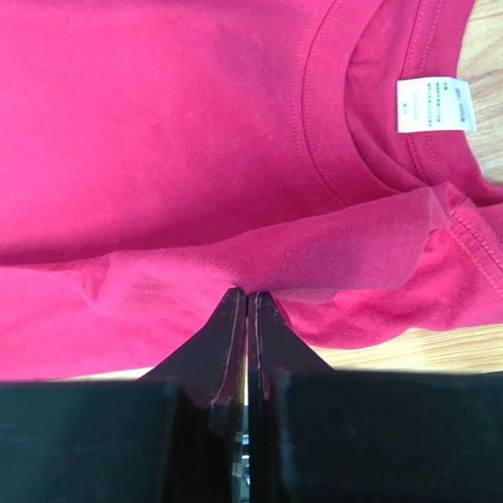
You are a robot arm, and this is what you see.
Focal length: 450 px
| breadth of the white label | 3.4 centimeters. |
| straight-line distance the t-shirt at (88, 159) to the white label at (436, 109) | 19.1 centimeters. |
| nearer item, the t-shirt vs the white label | The white label. |
